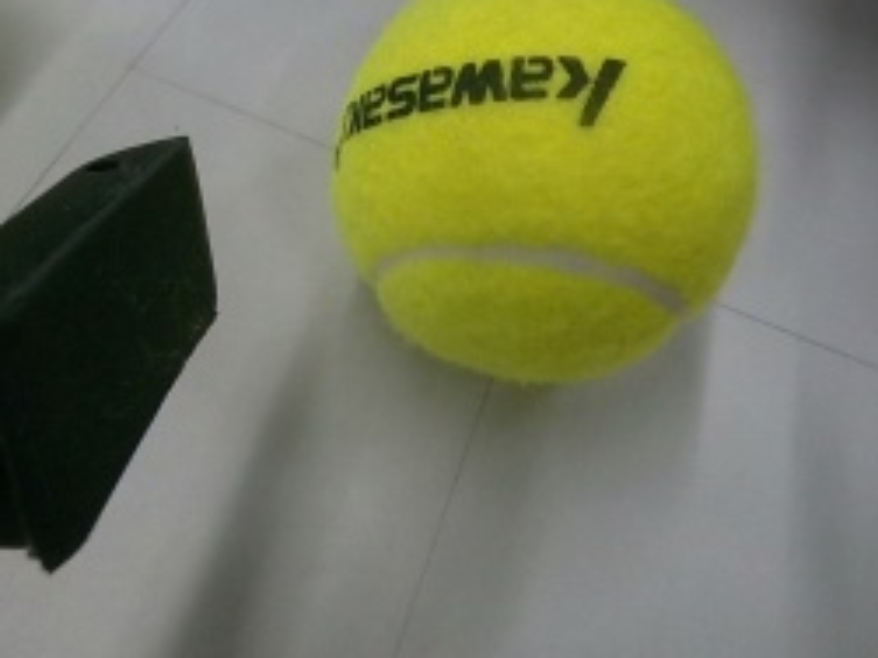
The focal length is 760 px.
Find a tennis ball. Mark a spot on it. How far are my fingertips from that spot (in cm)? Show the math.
Where the fingertips would meet: pixel (540, 205), depth ≈ 10.8 cm
Tennis ball: pixel (547, 169), depth ≈ 9.3 cm
Ahead = object depth - fingertip depth = 9.3 - 10.8 = -1.5 cm
Right of the fingertips ≈ 0.0 cm
Down from the fingertips ≈ -0.4 cm
Straight-line distance = √(ahead² + right² + down²) = √((-1.5)² + 0.0² + (-0.4)²) = 1.6 cm
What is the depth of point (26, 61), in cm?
15.2
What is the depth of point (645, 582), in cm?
12.9
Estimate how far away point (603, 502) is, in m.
0.13
